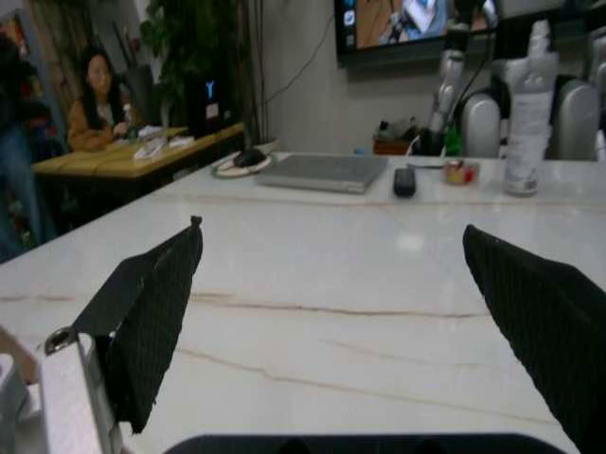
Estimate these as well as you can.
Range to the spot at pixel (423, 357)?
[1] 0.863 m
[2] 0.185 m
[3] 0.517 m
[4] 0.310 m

[4]

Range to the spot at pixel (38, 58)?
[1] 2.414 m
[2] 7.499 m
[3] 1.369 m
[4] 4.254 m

[1]

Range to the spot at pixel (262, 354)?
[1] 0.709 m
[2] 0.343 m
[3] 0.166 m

[2]

